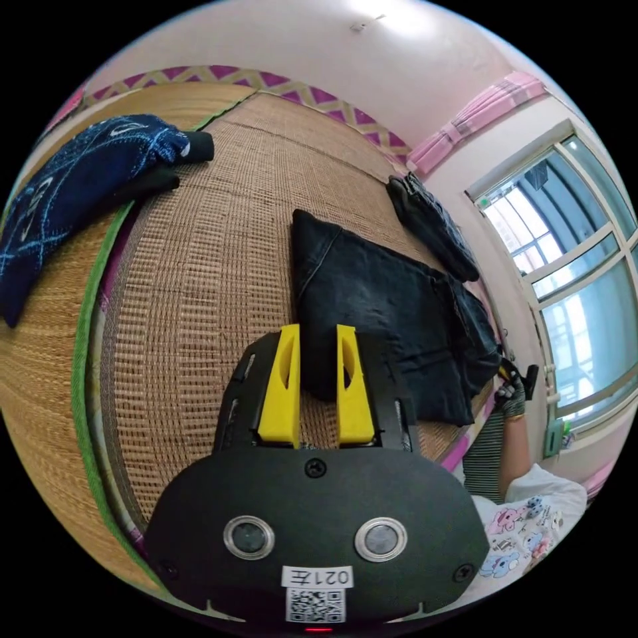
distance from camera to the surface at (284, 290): 19 cm
